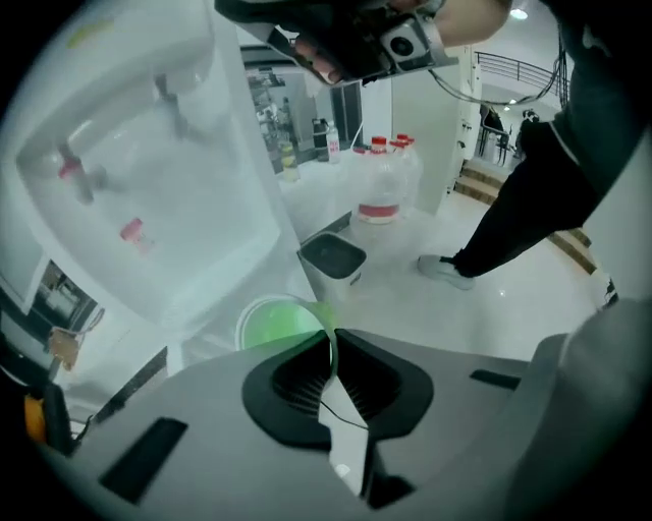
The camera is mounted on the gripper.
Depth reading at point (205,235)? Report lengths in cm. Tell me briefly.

Point (205,235) is at a depth of 18 cm.

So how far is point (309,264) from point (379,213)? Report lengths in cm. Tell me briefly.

The direct distance between point (309,264) and point (379,213) works out to 40 cm.

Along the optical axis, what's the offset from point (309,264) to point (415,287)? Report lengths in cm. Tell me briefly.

Seen from the camera, point (415,287) lies further off than point (309,264) by about 10 cm.

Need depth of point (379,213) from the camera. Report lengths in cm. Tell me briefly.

The z-distance from the camera to point (379,213) is 67 cm.

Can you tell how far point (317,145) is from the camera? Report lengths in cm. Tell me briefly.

Point (317,145) has a depth from the camera of 75 cm.

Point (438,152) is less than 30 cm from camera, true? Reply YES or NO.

NO

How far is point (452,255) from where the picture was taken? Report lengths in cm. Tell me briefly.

Relative to the camera, point (452,255) sits at a depth of 73 cm.

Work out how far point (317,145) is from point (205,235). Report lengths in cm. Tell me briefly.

The distance of point (317,145) from point (205,235) is about 84 cm.

